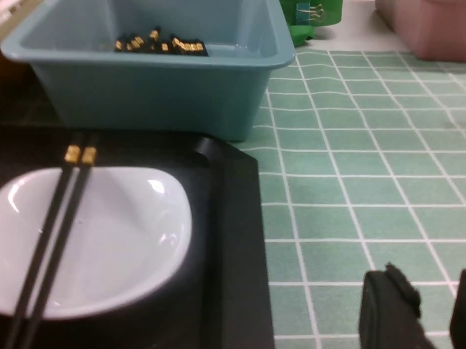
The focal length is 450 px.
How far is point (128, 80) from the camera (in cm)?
35.3
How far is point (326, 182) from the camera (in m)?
0.383
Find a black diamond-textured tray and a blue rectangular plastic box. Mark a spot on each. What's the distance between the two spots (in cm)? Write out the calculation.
Black diamond-textured tray: pixel (237, 237), depth: about 28.6 cm
Blue rectangular plastic box: pixel (157, 94), depth: about 36.8 cm
Difference in the image plane: about 12.8 cm
Depth difference = 36.8 - 28.6 = 8.2 cm
Straight-line distance = sqrt(difference in the image plane^2 + depth difference^2) = sqrt(12.8^2 + 8.2^2) = 15.2 cm
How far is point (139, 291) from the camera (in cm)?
23.9
